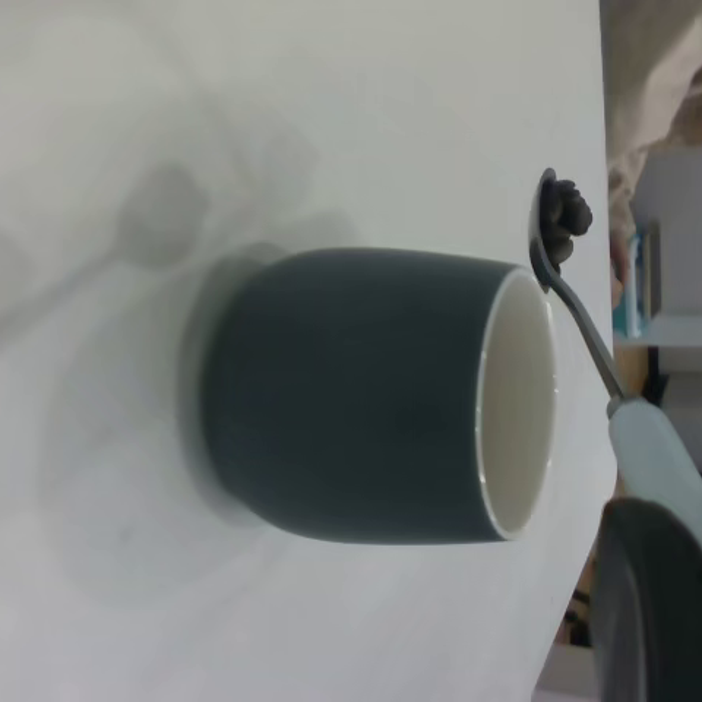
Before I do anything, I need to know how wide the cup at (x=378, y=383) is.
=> 88 mm
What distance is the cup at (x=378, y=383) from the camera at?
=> 245 mm
